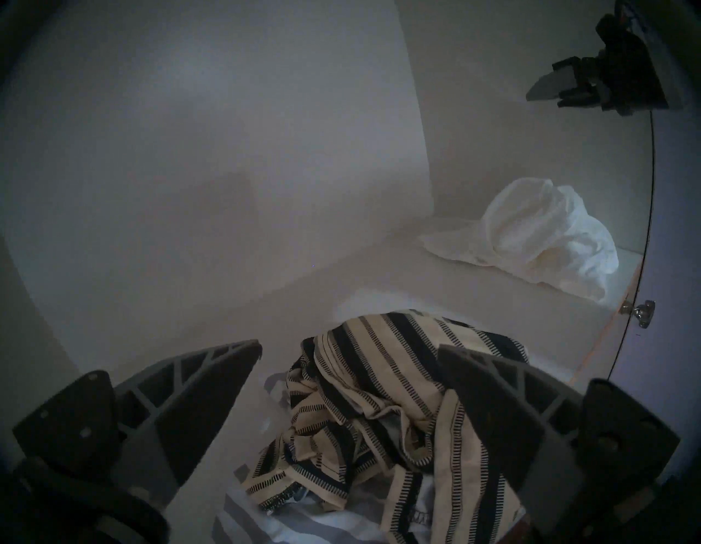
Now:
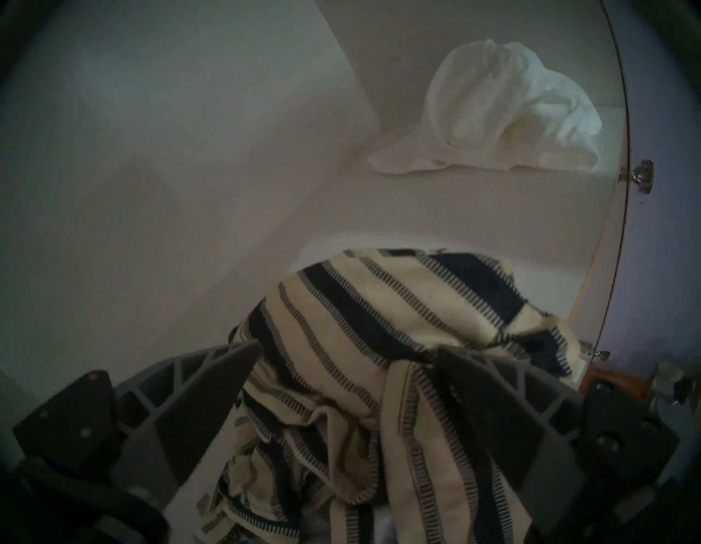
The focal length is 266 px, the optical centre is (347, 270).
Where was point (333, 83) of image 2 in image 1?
[408, 167]
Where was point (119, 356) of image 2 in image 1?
[153, 328]
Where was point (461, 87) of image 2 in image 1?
[516, 210]
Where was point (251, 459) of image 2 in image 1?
[313, 438]
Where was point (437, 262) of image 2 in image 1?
[487, 337]
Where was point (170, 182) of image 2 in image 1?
[260, 203]
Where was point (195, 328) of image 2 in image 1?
[236, 328]
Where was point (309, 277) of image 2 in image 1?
[392, 320]
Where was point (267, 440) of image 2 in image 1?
[341, 423]
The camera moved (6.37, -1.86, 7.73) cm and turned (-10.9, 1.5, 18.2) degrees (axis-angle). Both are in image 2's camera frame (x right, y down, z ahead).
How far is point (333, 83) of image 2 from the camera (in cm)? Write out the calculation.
Same point in image 1: (408, 167)
Lens distortion: too large to triangulate
Depth ≈ 55.0 cm
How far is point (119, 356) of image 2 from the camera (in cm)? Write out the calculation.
Same point in image 1: (153, 328)
Lens distortion: too large to triangulate
Depth ≈ 43.1 cm
